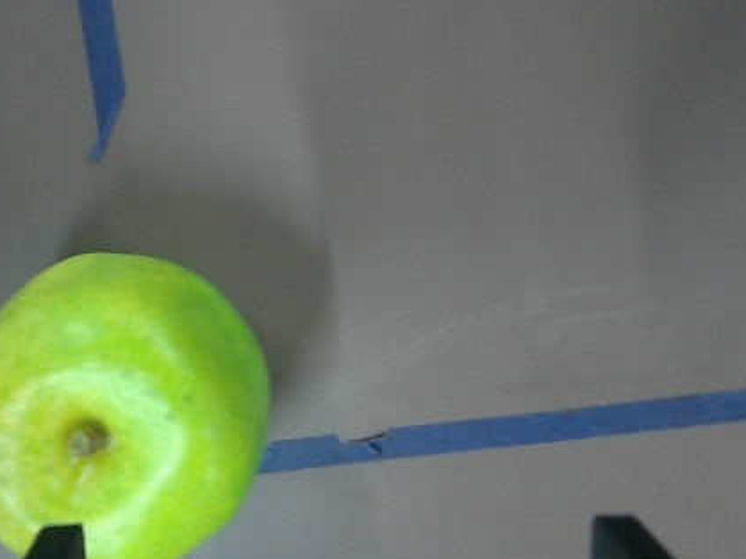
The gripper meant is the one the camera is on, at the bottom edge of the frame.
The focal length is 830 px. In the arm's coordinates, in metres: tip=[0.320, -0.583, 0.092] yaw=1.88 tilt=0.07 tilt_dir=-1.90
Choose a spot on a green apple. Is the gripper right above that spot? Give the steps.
Green apple: at (111, 395)
Going straight down, the gripper lands at: (328, 404)
Gap right in the picture ≈ -0.052 m
Gap up in the picture ≈ 0.018 m
Picture right, in the arm's axes = (cos(yaw), sin(yaw)) = (cos(1.88), sin(1.88)) = (-0.304, 0.953)
Picture up, in the arm's axes = (-sin(yaw), cos(yaw)) = (-0.953, -0.304)
Move = gap right × picture right + gap up × picture up = -0.052 × (-0.304, 0.953) + 0.018 × (-0.953, -0.304) = (-0.001, -0.055) m
Goal = tip + move = (0.320, -0.583) + (-0.001, -0.055) = (0.319, -0.638) m
Length of the move = √((-0.001)² + (-0.055)²) = 0.055 m
Lined up (within 0.02 m)? 0.055 ≥ 0.02, so no
